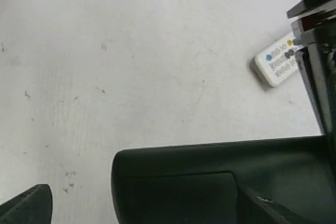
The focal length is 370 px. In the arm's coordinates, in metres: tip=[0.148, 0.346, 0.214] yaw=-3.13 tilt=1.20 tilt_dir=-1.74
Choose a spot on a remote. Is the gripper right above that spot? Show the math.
Remote: pixel (189, 193)
Spot straight below the gripper: (117, 205)
Gap right in the picture: about 0.027 m
Gap up in the picture: about 0.004 m
Picture right, in the arm's axes = (cos(yaw), sin(yaw)) = (cos(-3.13), sin(-3.13)) = (-1.000, -0.012)
Picture up, in the arm's axes = (-sin(yaw), cos(yaw)) = (0.012, -1.000)
Move = gap right * picture right + gap up * picture up = 0.027 * (-1.000, -0.012) + 0.004 * (0.012, -1.000) = (-0.027, -0.004) m
New position = tip + move = (0.148, 0.346) + (-0.027, -0.004) = (0.121, 0.342) m
Distance to move = sqrt((-0.027)^2 + (-0.004)^2) = 0.027 m
Lined up (within 0.02 m)? 0.027 >= 0.02, so no
